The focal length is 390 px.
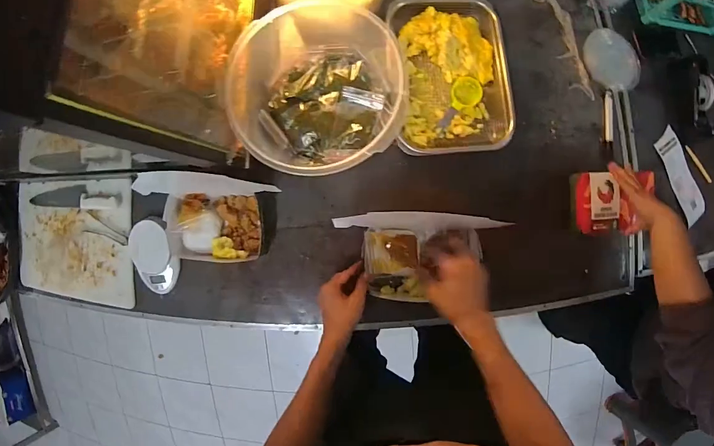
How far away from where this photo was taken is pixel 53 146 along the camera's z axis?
685 mm

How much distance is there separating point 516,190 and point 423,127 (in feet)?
0.689

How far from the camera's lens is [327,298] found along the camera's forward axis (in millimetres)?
603

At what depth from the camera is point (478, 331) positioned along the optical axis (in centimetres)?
49.1

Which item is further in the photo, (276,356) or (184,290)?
(276,356)

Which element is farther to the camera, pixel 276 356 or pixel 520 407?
pixel 276 356

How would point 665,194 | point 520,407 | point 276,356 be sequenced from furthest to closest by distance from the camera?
1. point 276,356
2. point 665,194
3. point 520,407

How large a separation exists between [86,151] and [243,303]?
477 mm

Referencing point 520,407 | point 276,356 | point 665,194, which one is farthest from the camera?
point 276,356

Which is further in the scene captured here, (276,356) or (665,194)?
(276,356)

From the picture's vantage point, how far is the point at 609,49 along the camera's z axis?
1.987 feet

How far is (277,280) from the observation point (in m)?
0.717

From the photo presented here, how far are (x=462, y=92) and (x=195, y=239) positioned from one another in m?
0.562

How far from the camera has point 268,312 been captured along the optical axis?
0.730 m

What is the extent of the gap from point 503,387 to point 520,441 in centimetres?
8.2

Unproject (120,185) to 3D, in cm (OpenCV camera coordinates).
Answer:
(-51.0, -5.9, 71.6)

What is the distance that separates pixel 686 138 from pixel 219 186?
1035 millimetres

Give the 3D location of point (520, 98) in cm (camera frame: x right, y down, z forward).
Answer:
(31.8, -23.4, 67.2)

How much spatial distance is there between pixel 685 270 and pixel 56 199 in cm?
122.3

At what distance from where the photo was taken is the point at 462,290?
0.516 m

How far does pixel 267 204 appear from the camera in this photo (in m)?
0.708

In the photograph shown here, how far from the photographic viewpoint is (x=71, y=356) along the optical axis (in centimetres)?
150.9

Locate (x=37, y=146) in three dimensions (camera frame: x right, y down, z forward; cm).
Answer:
(-78.5, -14.1, 68.8)
